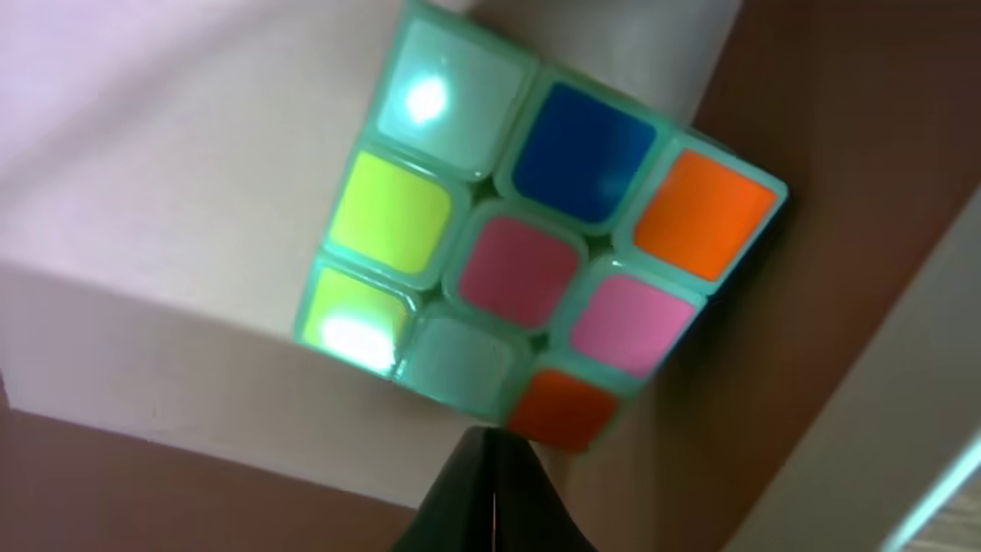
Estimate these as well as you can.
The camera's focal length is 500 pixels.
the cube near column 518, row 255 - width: 18mm
